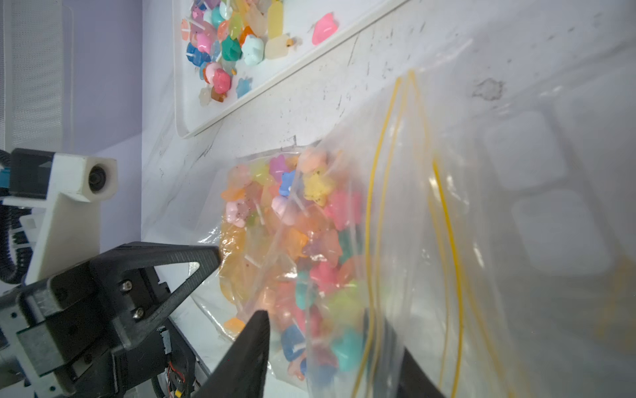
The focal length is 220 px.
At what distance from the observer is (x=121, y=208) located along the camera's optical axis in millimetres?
557

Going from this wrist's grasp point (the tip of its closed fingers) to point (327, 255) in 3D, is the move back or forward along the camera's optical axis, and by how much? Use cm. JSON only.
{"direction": "forward", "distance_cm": 4.0}

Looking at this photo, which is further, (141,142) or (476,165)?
(141,142)

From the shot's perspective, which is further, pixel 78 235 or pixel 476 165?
pixel 78 235

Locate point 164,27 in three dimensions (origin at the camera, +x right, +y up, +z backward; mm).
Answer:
(-288, 299, -429)

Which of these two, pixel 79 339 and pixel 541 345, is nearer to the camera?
pixel 541 345

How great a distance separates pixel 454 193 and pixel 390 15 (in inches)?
4.09

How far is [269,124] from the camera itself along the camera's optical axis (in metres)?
0.21

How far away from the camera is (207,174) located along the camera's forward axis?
0.30 meters

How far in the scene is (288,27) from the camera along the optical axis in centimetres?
18.6

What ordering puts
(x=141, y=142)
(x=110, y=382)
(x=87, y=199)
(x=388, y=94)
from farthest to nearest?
(x=141, y=142) > (x=110, y=382) > (x=87, y=199) > (x=388, y=94)

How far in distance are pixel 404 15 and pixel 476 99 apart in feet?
0.21

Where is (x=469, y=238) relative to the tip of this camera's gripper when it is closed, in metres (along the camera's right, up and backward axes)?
(0.073, 0.031, -0.009)

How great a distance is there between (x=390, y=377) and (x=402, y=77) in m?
0.13

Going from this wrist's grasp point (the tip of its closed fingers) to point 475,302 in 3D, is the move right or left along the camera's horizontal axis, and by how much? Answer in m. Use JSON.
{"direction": "right", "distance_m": 0.075}

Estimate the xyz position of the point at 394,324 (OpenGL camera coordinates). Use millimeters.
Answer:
(45, -67, -123)

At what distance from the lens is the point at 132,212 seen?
22.50 inches

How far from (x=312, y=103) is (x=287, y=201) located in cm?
7.4

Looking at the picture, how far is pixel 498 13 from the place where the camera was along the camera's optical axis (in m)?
0.10

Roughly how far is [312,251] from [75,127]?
66.5 cm

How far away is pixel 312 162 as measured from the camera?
153mm

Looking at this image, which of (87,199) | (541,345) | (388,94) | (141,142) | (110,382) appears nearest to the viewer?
(541,345)

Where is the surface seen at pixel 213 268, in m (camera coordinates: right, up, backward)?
(-0.082, -0.056, -0.182)

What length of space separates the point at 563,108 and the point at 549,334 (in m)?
0.08

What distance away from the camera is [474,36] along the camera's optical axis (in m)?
0.10

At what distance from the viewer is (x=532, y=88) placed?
0.09m

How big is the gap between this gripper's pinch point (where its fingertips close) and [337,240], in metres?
0.05
